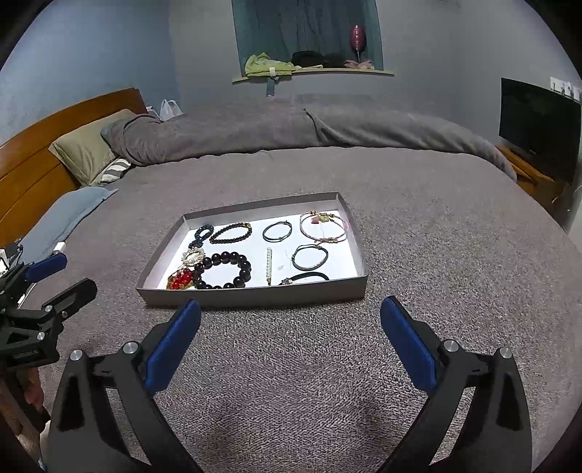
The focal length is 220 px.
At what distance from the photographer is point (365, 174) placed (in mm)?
493

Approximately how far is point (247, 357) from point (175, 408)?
95 millimetres

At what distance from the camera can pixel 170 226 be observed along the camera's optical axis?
1.399ft

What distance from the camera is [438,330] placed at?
175 millimetres

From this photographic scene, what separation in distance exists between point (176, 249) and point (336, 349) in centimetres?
30.8

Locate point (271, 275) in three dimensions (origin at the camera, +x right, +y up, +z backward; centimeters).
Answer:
(-2.1, -4.7, -28.4)

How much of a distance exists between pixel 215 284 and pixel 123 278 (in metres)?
0.198

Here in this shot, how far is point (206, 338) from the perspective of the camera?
21.6 cm

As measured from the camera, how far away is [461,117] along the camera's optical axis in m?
1.578

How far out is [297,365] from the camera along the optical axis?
0.600 feet

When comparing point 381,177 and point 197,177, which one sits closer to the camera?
point 381,177

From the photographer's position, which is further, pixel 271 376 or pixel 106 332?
pixel 106 332

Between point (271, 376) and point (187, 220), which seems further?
point (187, 220)

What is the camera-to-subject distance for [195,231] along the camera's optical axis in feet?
1.318

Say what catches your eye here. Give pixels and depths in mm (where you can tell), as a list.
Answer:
- pink bracelet [322, 226]
- wooden headboard [43, 145]
- pearl hair clip [268, 265]: 295 mm
- shallow grey tray [254, 295]: 230 mm
- large black bead bracelet [224, 270]
- small black bead bracelet [230, 233]

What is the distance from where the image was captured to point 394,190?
16.52 inches

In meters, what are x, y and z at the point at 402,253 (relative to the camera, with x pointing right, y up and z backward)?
(0.155, -0.019, -0.276)

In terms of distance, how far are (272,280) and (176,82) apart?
102.65 inches
